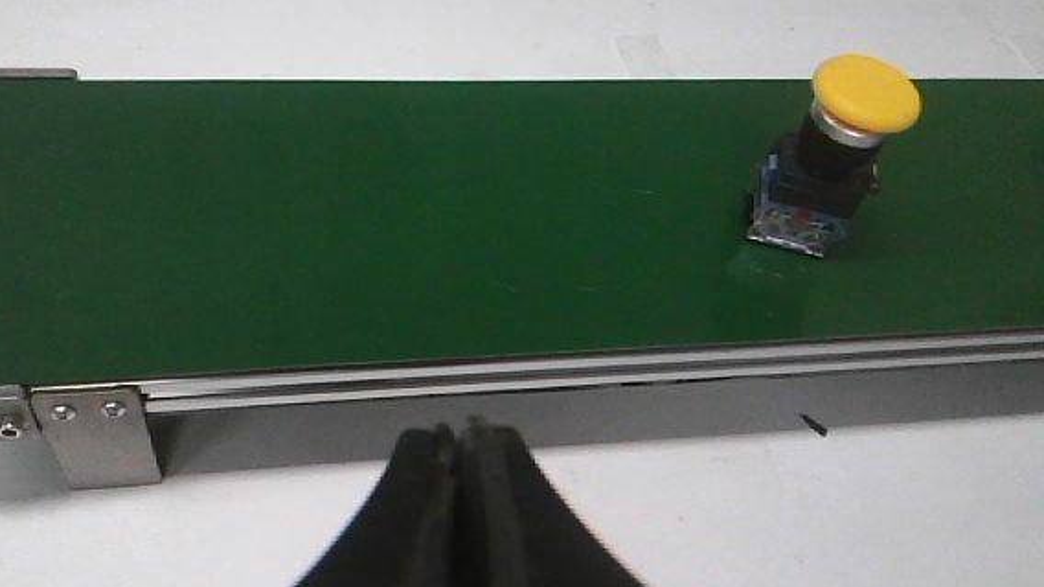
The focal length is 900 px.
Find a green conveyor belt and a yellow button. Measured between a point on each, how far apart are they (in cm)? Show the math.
Green conveyor belt: at (70, 230), depth ~ 33.2 cm
Yellow button: at (862, 91), depth ~ 32.2 cm
Offset in the image plane ~ 29.0 cm
Depth offset = 33.2 - 32.2 = 1.0 cm
Total distance = sqrt(offset in the image plane**2 + depth offset**2) = sqrt(29.0**2 + 1.0**2) = 29.0 cm
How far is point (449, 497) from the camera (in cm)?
10.1
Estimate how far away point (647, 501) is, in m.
0.37
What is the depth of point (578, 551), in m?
0.09
